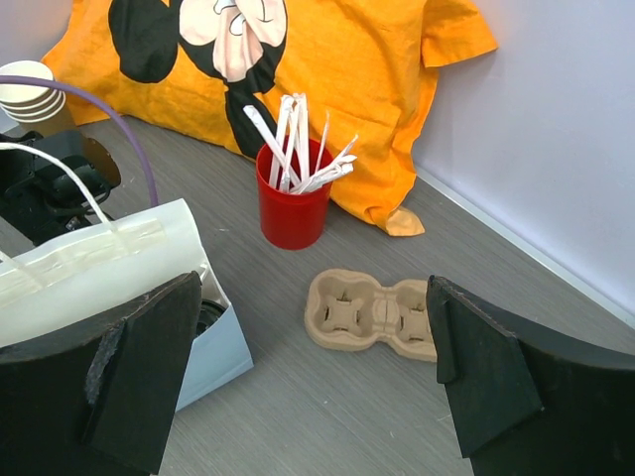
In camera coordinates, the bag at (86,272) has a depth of 32.8cm.
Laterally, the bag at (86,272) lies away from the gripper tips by 19.5cm to the left.
